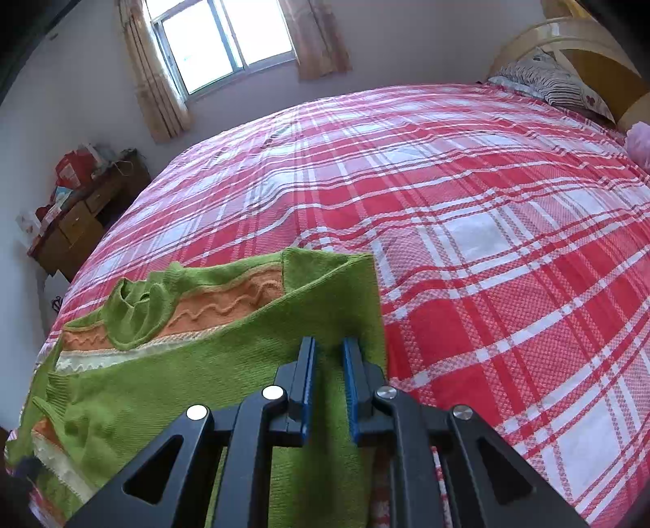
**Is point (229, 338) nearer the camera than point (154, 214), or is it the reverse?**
point (229, 338)

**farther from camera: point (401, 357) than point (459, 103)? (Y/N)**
N

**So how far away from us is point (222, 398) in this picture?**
12 cm

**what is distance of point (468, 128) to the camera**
30 cm

